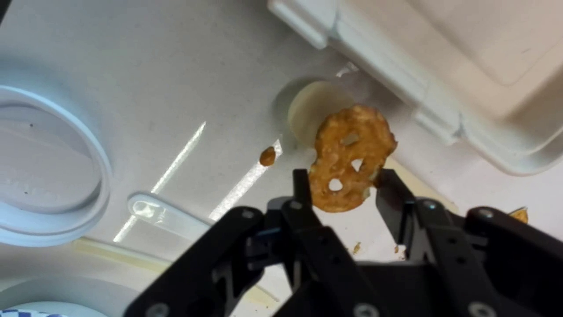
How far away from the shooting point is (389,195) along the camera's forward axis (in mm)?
151

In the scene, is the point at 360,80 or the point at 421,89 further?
the point at 360,80

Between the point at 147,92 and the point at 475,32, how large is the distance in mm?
174

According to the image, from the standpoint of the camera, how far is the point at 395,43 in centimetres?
16.5

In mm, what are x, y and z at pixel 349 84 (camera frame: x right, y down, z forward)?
(36, -41, 177)

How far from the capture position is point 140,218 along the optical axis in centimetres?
20.2

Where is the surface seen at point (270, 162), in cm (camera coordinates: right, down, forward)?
(-0.8, 0.1, 19.4)

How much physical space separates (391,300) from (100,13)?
0.170m

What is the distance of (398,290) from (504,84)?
0.511 ft

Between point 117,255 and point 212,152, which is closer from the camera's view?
point 212,152

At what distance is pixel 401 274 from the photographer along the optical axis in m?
0.091

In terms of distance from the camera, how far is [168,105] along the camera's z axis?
0.570 feet

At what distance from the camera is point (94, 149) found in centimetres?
17.2

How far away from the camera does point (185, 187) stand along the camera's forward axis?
0.197 meters

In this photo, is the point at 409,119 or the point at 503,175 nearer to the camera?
the point at 409,119

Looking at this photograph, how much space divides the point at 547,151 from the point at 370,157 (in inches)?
4.05

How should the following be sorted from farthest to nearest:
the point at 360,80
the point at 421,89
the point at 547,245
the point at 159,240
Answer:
the point at 159,240 > the point at 360,80 > the point at 421,89 > the point at 547,245

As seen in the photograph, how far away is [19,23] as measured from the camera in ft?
0.497

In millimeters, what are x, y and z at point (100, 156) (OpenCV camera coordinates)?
(-99, -2, 174)

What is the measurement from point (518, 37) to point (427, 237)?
139mm

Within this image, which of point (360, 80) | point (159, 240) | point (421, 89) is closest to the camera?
point (421, 89)

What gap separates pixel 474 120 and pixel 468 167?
0.154 feet

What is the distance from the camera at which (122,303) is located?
0.236m
